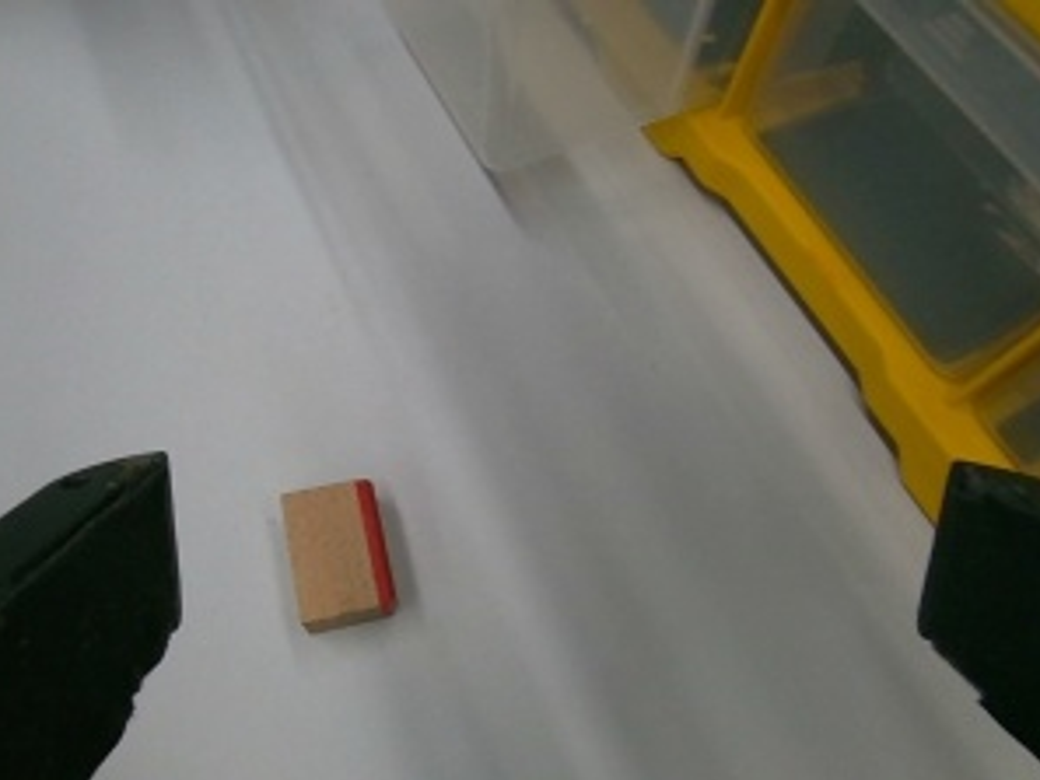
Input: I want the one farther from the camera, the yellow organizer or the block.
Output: yellow organizer
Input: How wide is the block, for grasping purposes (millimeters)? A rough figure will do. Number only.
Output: 25
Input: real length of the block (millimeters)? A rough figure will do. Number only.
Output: 37
